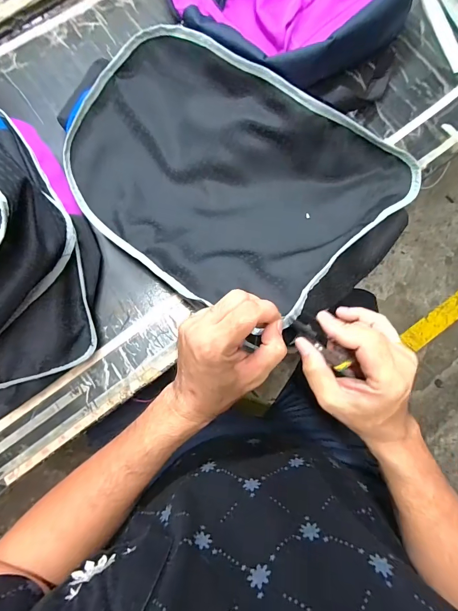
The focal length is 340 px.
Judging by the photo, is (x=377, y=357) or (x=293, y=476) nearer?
(x=377, y=357)

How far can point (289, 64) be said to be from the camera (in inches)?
18.48

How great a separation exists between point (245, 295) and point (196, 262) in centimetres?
13.6

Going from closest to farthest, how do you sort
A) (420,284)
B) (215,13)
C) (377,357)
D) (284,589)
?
1. (284,589)
2. (377,357)
3. (215,13)
4. (420,284)

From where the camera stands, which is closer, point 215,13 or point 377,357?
point 377,357

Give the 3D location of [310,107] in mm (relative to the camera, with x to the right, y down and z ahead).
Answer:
(95, -231, 395)

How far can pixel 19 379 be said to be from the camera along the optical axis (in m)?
0.391

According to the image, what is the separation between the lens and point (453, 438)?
1.169 metres

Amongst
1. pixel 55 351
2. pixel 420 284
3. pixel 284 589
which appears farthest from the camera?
pixel 420 284

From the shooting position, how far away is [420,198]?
1357mm

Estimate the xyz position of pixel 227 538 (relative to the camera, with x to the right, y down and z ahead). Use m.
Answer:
(-0.001, 0.187, 0.268)

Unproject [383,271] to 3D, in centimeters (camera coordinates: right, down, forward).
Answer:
(58.8, -12.9, 129.0)

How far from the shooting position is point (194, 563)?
0.242 m

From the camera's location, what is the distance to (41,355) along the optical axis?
0.407 meters

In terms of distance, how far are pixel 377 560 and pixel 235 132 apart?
46.1 centimetres

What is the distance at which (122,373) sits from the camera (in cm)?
45.8

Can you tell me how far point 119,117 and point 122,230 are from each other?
15.1 cm

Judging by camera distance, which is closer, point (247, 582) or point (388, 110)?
point (247, 582)

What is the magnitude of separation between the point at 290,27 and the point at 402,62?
0.201 metres

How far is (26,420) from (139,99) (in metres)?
0.455

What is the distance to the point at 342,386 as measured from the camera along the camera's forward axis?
31.5cm

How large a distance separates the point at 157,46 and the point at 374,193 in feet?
1.116

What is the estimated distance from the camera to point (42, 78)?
0.544 m
